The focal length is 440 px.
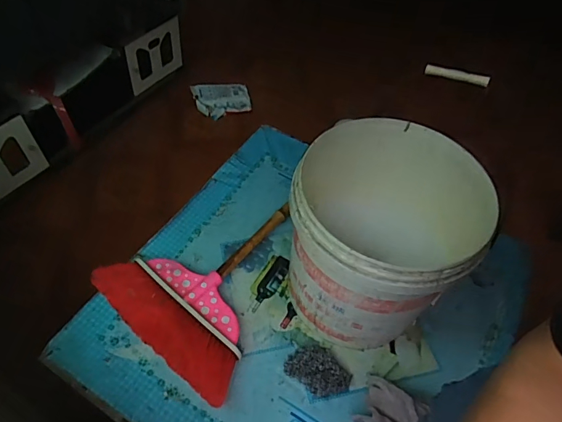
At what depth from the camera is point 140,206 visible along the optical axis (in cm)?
187.5

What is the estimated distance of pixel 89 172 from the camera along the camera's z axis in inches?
70.90

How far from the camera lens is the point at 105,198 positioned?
71.64 inches

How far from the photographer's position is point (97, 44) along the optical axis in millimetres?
1744

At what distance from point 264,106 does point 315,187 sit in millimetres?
1400

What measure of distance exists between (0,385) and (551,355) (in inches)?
67.57

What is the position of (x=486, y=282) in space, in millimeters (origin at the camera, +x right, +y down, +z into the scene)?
(429, 149, 941)

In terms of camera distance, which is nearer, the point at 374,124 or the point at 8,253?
the point at 374,124

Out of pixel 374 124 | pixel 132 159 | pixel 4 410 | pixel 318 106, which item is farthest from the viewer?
pixel 318 106

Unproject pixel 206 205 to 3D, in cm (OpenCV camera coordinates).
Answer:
(-17.5, -1.2, 100.6)

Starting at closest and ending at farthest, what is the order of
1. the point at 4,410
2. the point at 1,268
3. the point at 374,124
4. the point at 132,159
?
the point at 374,124 → the point at 4,410 → the point at 1,268 → the point at 132,159

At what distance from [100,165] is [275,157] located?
3.456 ft

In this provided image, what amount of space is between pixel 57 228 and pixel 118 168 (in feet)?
1.16

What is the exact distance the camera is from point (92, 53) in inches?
68.95

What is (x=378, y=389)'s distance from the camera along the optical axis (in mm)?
767

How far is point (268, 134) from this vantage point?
44.39 inches

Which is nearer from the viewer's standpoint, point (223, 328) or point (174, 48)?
point (223, 328)

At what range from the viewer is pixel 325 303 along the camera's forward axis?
741 mm

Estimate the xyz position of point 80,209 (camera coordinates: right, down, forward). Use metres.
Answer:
(-0.841, -0.007, 1.777)

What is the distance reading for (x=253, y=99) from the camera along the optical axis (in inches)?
83.76

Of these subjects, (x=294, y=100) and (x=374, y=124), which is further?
(x=294, y=100)

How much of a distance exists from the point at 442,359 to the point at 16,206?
1.59 m

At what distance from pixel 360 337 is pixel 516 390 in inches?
19.16
